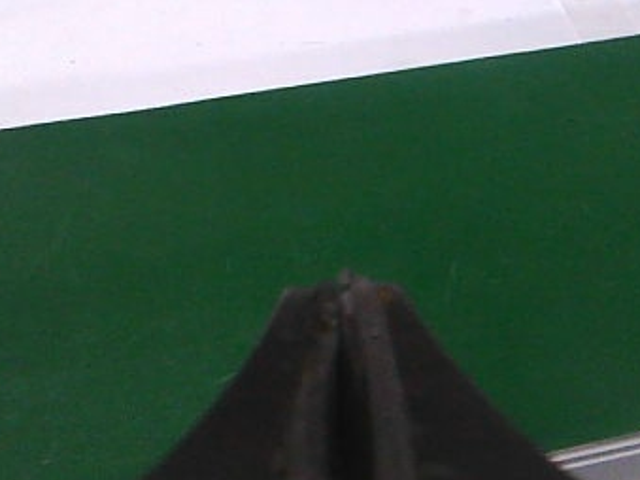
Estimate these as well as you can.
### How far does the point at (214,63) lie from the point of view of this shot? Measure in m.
0.441

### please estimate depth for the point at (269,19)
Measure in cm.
45.6

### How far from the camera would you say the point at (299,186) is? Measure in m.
0.333

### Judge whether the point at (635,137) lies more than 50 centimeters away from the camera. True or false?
False

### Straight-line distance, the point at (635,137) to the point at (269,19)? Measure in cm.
19.4

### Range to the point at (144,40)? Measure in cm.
44.6

